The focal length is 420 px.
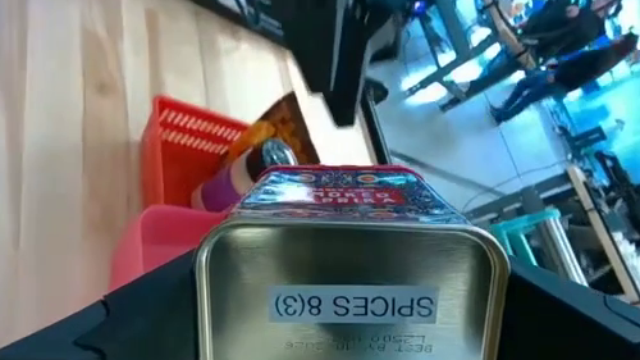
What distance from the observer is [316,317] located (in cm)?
8.4

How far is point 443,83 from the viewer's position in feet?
11.899

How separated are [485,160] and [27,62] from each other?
13.927 ft

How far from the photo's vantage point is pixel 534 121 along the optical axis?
4136 millimetres

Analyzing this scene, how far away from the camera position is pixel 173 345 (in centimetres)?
7.9

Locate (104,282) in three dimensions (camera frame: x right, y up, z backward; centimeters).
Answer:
(-17.1, -8.1, -32.2)

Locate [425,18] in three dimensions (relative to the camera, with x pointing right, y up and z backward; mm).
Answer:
(913, 1394, -3680)

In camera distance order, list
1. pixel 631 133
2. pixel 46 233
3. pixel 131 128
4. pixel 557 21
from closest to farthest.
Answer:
pixel 46 233 < pixel 131 128 < pixel 557 21 < pixel 631 133

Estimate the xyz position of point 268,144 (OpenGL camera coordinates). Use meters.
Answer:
(-0.045, 0.031, -0.362)

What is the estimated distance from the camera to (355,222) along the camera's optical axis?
82 mm

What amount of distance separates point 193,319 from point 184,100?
419mm

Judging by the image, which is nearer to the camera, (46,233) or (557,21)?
(46,233)

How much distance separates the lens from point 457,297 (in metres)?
0.082

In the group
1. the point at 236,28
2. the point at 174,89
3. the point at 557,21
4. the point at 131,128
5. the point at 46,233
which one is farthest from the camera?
the point at 557,21

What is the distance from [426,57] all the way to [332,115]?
3603 mm

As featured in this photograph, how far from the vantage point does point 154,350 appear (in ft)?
0.235

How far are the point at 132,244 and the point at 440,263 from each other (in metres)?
0.269

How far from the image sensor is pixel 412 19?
3746 mm

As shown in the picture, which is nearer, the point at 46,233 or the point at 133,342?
the point at 133,342

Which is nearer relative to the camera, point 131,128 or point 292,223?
point 292,223

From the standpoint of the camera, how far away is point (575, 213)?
2.835m

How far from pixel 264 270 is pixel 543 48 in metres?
3.891
